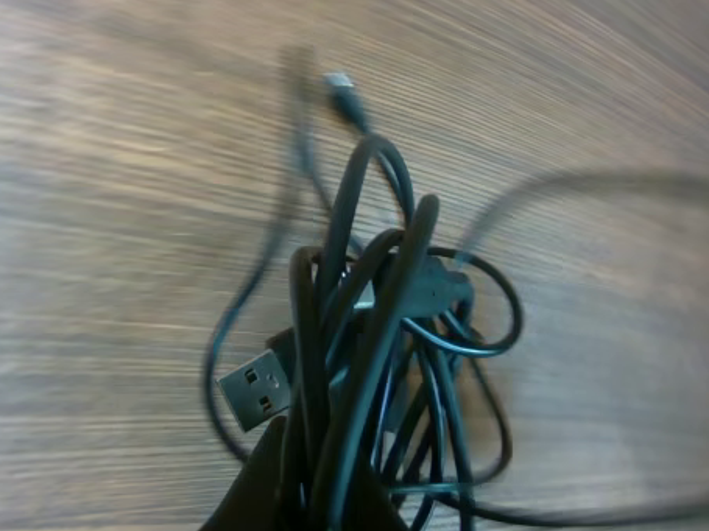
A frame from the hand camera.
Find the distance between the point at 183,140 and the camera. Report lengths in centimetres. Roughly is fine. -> 18 cm, roughly.
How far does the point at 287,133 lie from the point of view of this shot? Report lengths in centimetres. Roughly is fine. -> It's 20 cm away.
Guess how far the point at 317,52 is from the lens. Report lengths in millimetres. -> 209 mm from the camera.
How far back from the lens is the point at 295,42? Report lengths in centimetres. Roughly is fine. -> 20 cm from the camera.
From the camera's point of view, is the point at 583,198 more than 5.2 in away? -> yes
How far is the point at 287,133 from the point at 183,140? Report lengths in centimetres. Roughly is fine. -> Estimated: 4 cm.
